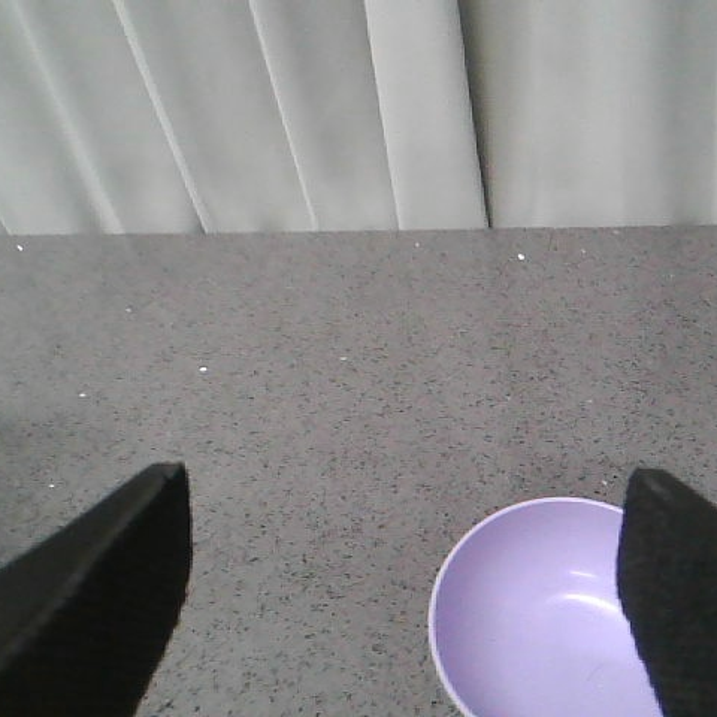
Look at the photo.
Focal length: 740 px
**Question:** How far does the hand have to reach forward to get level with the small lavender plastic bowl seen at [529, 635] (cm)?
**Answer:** 20.9

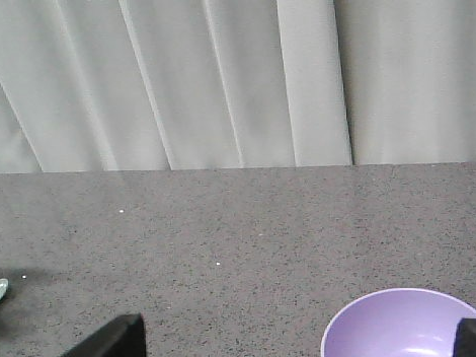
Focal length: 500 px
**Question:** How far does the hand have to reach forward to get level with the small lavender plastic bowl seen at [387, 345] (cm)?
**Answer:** 26.7

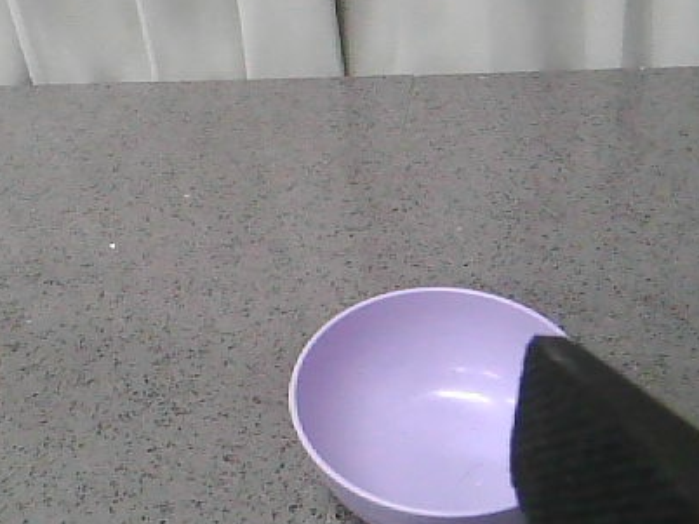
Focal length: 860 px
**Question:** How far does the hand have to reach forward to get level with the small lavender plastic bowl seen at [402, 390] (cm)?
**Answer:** 26.4

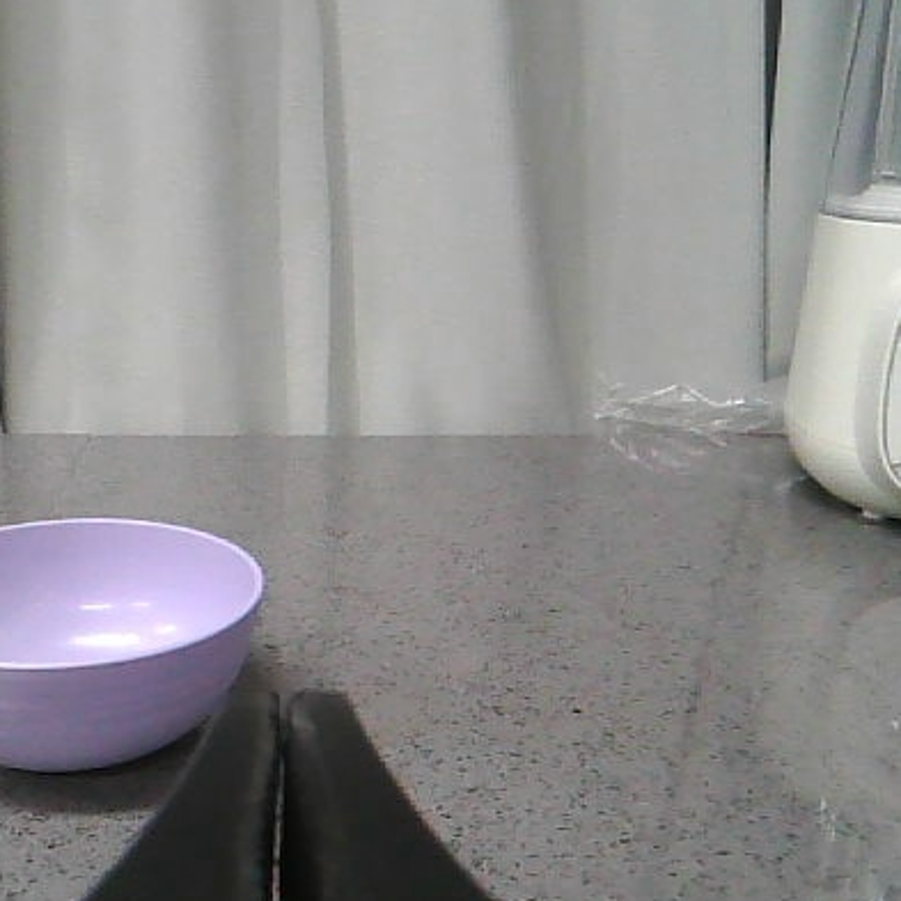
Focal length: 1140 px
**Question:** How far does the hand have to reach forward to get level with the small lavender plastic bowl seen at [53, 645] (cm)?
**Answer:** 28.8

